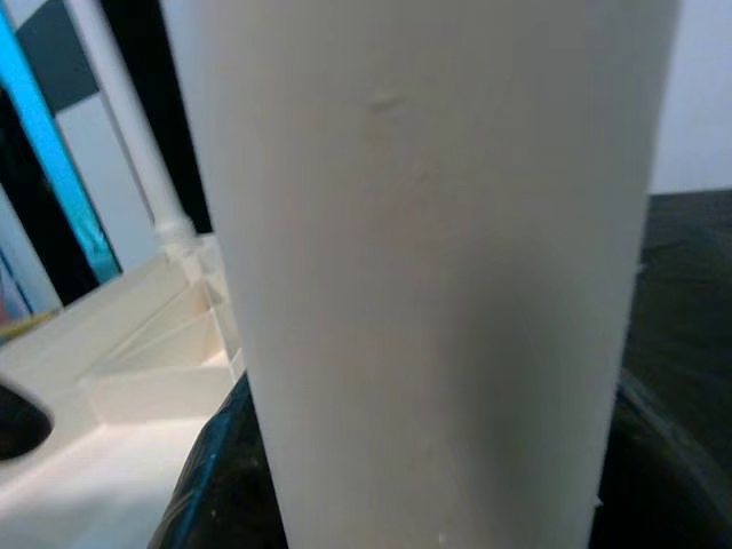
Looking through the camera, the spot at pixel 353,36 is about 3.9 cm away.
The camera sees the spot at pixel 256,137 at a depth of 4.5 cm.
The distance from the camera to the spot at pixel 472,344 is 5.0 cm.
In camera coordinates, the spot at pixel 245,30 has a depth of 4.1 cm.
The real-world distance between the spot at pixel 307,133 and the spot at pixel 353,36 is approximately 0.9 cm.
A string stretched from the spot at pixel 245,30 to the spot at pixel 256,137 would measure 0.9 cm.
